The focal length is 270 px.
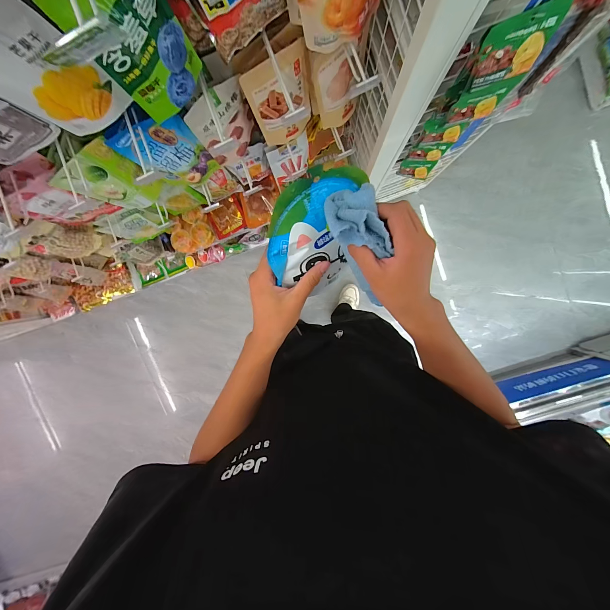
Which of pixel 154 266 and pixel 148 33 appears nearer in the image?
pixel 148 33

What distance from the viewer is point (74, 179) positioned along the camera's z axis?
0.625 meters

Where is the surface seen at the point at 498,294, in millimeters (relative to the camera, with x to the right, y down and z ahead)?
(1075, -59, 1512)

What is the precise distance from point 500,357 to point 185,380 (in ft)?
6.313

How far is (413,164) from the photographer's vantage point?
2.755 feet

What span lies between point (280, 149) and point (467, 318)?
1.349 meters

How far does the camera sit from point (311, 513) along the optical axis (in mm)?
289

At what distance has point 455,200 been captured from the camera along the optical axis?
1424 millimetres

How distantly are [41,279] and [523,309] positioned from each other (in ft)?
7.257

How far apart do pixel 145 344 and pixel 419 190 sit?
1828mm

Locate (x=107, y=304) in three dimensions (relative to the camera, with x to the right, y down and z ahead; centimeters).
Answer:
(-113.0, -0.3, 155.1)

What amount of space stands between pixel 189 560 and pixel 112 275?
1599 millimetres

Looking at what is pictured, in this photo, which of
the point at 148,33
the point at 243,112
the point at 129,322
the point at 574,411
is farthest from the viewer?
the point at 129,322

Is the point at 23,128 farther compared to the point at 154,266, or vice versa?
the point at 154,266

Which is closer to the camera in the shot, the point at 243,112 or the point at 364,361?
the point at 364,361

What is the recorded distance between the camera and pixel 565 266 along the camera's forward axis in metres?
1.440

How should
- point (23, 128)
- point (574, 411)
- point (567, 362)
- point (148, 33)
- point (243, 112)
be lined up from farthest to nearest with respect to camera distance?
point (567, 362)
point (574, 411)
point (243, 112)
point (23, 128)
point (148, 33)

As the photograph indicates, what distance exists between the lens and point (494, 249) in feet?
4.866

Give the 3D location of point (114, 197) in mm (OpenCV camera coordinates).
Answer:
(-532, -299, 758)

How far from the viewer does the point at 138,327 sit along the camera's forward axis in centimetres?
165.2

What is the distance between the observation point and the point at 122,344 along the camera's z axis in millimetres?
1762

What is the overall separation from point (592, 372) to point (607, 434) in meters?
0.327

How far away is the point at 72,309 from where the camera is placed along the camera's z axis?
5.117 ft
